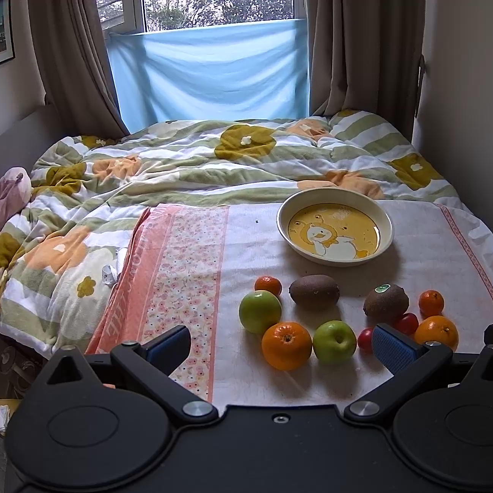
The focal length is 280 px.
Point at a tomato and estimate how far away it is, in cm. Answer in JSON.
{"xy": [364, 339], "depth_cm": 33.2}
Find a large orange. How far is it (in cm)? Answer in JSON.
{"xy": [286, 341], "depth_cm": 30.9}
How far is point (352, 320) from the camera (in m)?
0.38
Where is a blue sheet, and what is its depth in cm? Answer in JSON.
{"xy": [250, 69], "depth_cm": 133.8}
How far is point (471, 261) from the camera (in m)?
0.45
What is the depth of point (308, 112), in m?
1.49
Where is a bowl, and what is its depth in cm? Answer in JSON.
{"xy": [305, 199], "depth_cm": 53.1}
